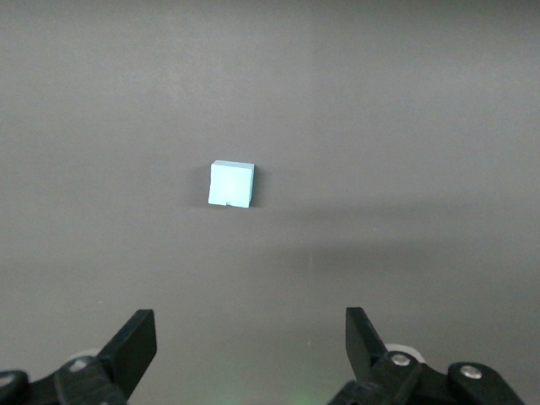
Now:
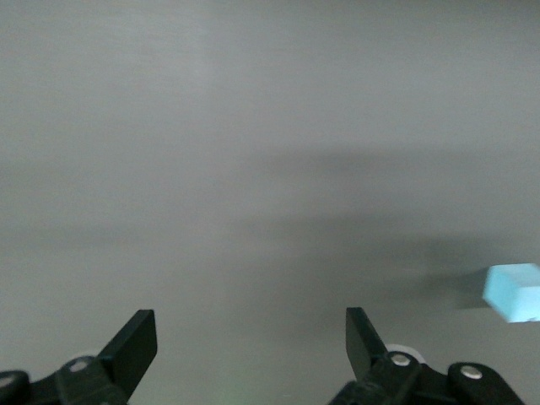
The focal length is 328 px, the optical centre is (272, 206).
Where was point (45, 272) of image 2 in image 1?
[164, 247]
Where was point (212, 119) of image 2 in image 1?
[314, 114]
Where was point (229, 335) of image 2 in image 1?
[316, 305]
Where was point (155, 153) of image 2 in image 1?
[267, 142]
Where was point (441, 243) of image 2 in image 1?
[499, 217]
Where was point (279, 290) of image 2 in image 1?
[362, 261]
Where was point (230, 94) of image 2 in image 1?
[330, 94]
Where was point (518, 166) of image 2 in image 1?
out of view
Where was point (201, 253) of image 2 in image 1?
[297, 228]
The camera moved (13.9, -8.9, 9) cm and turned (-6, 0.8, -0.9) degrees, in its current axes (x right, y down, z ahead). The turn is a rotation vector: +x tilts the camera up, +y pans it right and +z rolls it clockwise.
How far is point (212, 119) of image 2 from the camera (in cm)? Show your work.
Match in image 1: (314, 114)
Lens distortion: small
Without the rotation = (314, 114) rotated by (6, -0.8, 0.9) degrees = (313, 77)
Shift in x = 313 - 212 = 101 px
Pixels from centre = 313 - 272 = 41 px
Depth = (focal length × move right - pixels from centre × move ahead) / shift = (328 × 13.9 - 41 × 9) / 101 = (4559.2 - 369) / 101 = 4190.2 / 101 = 41.5 cm
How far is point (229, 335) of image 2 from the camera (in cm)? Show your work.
Match in image 1: (316, 305)
Lens distortion: small
Without the rotation = (316, 305) rotated by (6, -0.8, 0.9) degrees = (309, 269)
Shift in x = 309 - 229 = 80 px
Pixels from centre = 309 - 272 = 37 px
Depth = (focal length × move right - pixels from centre × move ahead) / shift = (328 × 13.9 - 37 × 9) / 80 = (4559.2 - 333) / 80 = 4226.2 / 80 = 52.8 cm
